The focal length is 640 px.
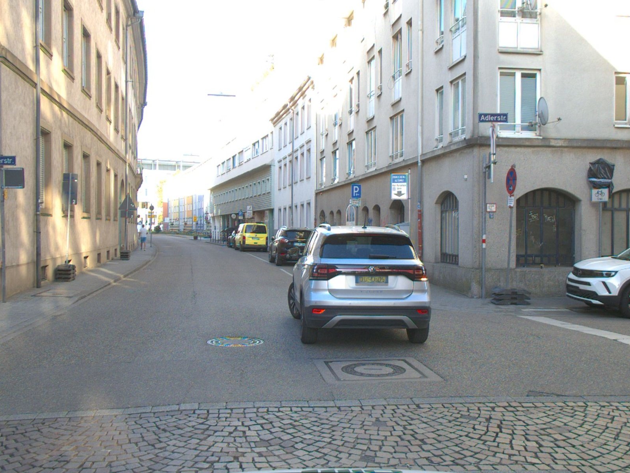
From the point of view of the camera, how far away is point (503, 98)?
15517mm

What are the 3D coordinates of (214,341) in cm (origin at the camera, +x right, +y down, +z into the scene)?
(-138, 138, 877)

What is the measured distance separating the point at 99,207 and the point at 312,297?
20.6 meters

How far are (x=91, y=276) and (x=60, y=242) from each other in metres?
1.82

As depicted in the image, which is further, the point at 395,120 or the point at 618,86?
the point at 395,120

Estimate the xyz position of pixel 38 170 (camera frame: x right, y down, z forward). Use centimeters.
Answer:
(-705, -160, 1625)

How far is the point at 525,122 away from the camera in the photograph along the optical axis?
15.5 metres

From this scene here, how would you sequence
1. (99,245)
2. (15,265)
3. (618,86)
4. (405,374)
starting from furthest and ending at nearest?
1. (99,245)
2. (618,86)
3. (15,265)
4. (405,374)

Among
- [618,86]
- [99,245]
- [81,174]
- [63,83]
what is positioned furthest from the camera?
[99,245]

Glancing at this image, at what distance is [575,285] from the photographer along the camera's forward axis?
1313cm

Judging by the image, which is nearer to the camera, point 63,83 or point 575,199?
point 575,199

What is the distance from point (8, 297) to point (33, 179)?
3.43m

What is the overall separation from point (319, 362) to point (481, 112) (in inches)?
322

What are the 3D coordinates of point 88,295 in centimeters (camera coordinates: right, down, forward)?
(-546, 136, 1536)

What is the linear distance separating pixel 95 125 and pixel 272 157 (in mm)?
28898

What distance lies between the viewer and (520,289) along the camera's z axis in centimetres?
1424

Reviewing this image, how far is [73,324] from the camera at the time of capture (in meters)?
10.7

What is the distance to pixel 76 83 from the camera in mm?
21207

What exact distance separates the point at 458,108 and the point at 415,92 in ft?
10.6

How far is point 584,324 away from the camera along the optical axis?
11013 millimetres

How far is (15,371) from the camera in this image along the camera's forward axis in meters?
7.10

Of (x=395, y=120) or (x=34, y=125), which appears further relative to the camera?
(x=395, y=120)

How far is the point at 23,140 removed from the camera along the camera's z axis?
49.9 feet
